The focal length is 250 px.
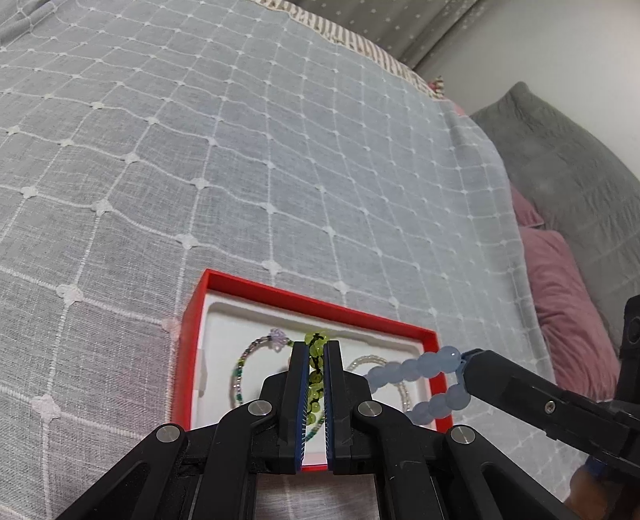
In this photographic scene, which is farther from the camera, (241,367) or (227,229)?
(227,229)

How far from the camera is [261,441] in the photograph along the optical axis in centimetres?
6.6

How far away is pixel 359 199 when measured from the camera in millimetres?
299

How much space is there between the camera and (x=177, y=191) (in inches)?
6.60

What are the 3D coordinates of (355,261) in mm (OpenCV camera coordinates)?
(29, -5, 236)

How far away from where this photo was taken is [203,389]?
9.4 centimetres

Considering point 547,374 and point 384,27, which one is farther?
point 384,27

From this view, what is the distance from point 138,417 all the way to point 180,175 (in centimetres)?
15.2

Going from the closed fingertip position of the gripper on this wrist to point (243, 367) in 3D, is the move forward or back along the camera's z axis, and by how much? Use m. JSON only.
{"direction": "back", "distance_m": 0.022}

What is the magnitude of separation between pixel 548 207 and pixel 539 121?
428 mm

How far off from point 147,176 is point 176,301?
0.290 feet

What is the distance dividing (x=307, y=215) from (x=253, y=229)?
0.183ft

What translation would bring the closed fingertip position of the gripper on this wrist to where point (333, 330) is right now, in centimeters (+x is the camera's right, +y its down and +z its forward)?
(0.7, -0.4, 1.2)

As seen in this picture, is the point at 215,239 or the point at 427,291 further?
the point at 427,291

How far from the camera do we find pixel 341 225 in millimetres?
250

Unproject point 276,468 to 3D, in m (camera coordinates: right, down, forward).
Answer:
(-0.011, 0.051, 0.061)

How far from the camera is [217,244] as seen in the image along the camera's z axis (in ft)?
0.549

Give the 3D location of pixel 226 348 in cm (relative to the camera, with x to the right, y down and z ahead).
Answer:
(-3.7, 3.2, 10.8)

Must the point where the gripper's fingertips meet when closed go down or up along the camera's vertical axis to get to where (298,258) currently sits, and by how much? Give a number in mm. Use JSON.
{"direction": "up", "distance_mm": 41}

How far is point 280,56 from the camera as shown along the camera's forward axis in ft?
1.292

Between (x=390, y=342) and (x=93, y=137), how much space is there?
0.795ft

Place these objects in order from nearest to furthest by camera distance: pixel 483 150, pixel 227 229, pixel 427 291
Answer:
pixel 227 229 < pixel 427 291 < pixel 483 150

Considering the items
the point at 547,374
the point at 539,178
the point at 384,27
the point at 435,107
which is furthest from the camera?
the point at 384,27

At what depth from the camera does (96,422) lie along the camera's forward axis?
7.8 cm

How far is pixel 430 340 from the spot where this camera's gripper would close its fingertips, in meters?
0.081

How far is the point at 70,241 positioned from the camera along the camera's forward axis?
4.19 inches

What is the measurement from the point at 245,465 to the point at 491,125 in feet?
4.606
